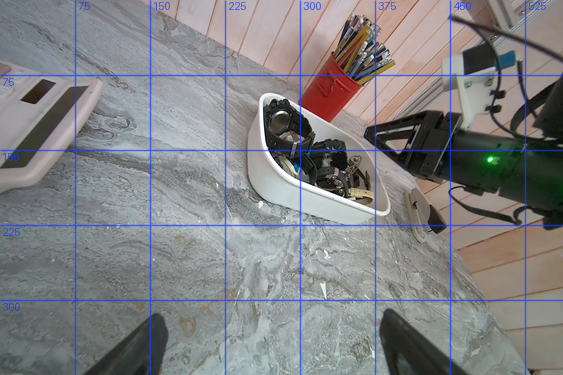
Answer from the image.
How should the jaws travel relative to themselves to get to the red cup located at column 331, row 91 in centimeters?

11.8 right, 7.1 up, 42.0 forward

